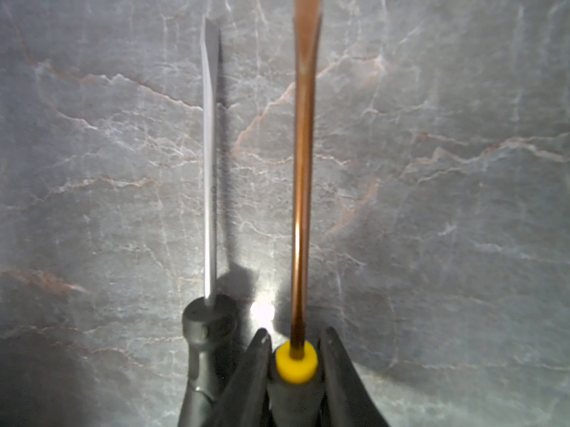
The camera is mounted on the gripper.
[request] The yellow collar at (x=296, y=368) is it farther from camera than the surface at (x=170, y=390)?
[reply] no
[request] The surface at (x=419, y=40) or the silver shaft at (x=210, y=166): which one is nearer the camera?
[reply] surface at (x=419, y=40)
[request] depth of the surface at (x=477, y=360)
Answer in meters. Digits only.
[reply] 0.086
